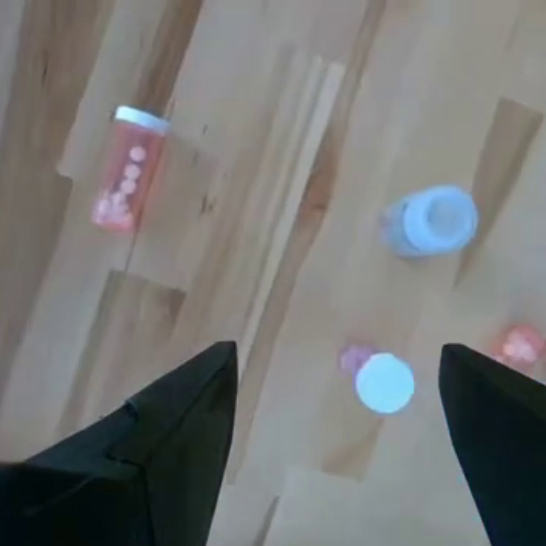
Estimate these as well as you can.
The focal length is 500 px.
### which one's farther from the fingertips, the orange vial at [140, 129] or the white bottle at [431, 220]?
orange vial

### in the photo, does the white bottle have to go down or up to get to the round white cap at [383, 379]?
down

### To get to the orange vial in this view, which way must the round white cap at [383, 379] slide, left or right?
left

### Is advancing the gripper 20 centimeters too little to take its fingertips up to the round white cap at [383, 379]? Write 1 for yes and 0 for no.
0

